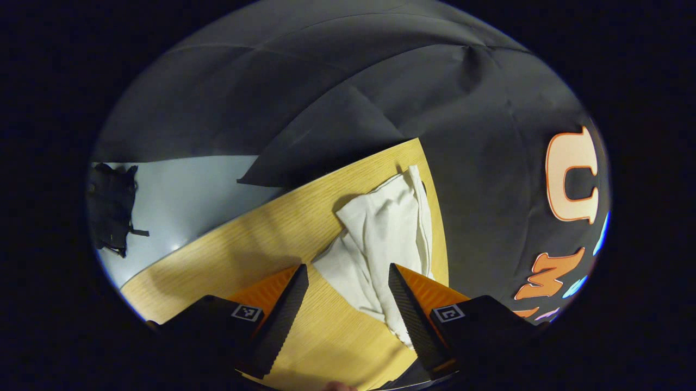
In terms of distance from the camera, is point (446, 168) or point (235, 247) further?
point (446, 168)

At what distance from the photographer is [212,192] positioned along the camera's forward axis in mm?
556

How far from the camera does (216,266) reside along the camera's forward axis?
95 millimetres

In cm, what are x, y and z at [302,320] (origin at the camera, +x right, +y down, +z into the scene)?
(-4.7, 14.2, 13.4)

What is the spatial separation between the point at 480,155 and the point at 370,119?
35.7 cm

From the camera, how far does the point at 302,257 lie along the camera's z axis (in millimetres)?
152

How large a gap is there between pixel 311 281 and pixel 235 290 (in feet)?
0.250

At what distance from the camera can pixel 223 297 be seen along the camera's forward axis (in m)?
0.090

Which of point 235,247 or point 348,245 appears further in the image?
point 348,245

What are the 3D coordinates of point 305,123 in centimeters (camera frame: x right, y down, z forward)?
(-11.9, -24.9, 44.5)

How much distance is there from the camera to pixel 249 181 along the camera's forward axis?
675mm

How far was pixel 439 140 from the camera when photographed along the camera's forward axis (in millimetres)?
470

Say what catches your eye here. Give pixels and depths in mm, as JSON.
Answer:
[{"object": "table", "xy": [234, 255], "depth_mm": 108}, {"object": "trousers", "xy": [383, 233], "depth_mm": 229}]

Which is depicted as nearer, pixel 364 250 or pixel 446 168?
pixel 364 250

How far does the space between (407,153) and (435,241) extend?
0.325 metres

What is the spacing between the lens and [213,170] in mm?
559

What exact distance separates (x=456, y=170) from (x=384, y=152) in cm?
32.5

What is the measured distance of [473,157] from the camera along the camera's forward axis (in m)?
0.413
